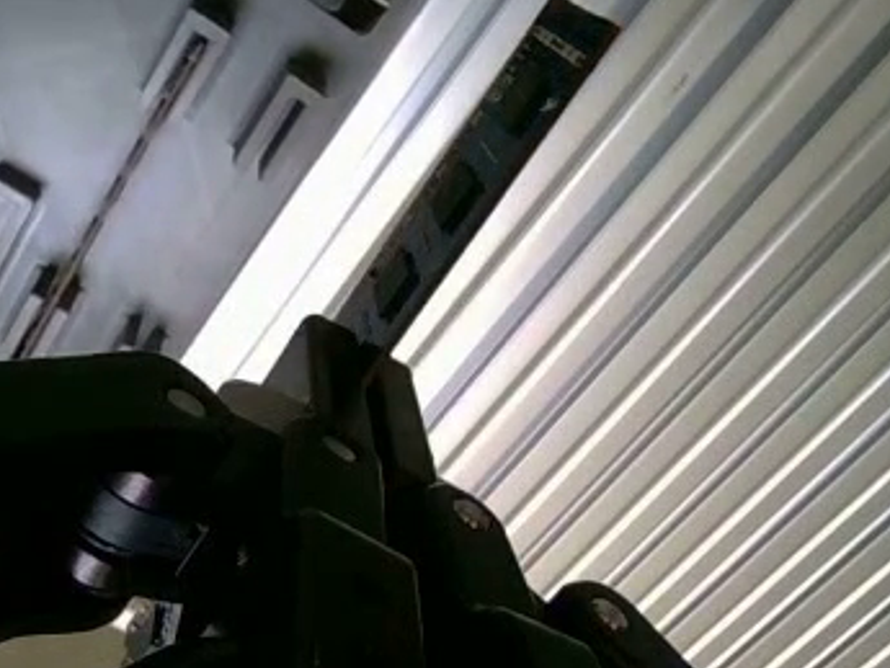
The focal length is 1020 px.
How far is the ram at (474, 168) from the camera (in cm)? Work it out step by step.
True span ≈ 5.5 cm
Opposite edges: (360, 330), (587, 11)
Span in the image = √((587 - 360)² + (330 - 11)²) = 392 px
Depth = focal length · true span / span in the image = 1020 · 5.5 / 392 = 14.3 cm
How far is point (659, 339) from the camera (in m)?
0.39
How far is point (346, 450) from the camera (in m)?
0.12
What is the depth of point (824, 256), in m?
0.38
